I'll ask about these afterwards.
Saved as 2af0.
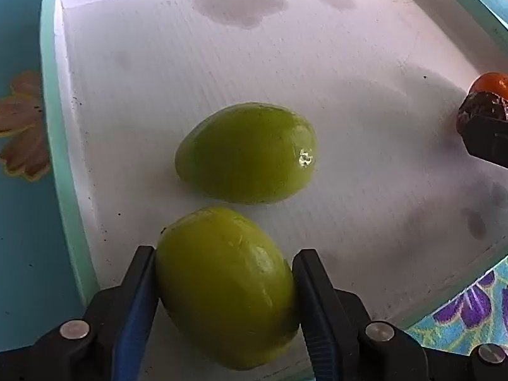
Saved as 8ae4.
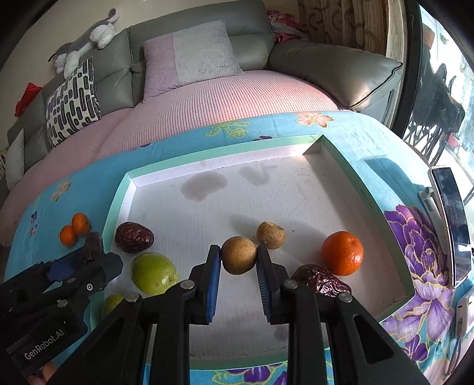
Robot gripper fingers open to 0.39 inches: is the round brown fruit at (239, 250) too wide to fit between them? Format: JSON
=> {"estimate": true}
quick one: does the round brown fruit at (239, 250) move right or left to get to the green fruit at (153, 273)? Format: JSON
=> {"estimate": "left"}
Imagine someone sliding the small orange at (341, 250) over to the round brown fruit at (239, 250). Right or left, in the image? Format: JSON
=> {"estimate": "left"}
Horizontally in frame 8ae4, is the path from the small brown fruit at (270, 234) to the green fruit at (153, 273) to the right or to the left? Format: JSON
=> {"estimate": "left"}
